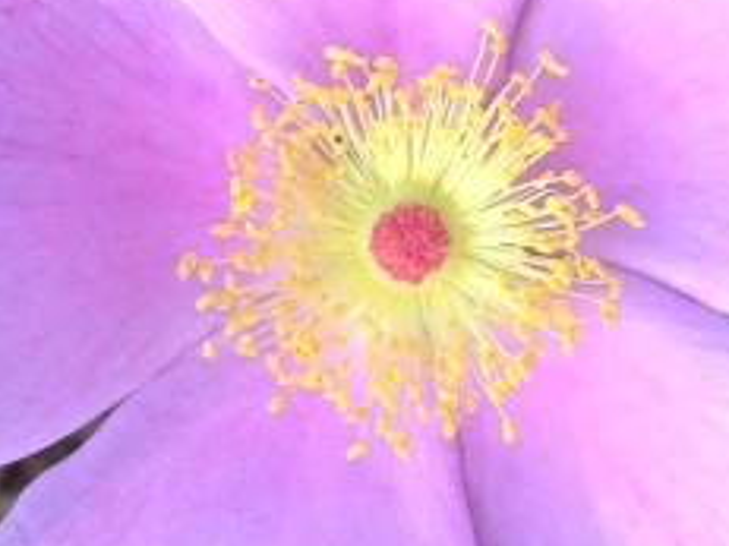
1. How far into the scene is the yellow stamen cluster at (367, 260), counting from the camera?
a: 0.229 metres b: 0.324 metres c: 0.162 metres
c
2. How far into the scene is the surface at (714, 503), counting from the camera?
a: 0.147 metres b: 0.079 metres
a
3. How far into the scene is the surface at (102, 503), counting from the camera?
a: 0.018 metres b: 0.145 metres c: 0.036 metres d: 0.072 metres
b
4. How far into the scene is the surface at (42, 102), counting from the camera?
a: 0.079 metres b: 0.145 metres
b
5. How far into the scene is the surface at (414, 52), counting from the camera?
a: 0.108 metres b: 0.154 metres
b
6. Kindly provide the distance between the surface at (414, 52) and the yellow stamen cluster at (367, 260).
0.014 metres.
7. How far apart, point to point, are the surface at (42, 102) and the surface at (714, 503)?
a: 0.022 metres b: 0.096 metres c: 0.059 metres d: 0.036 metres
d
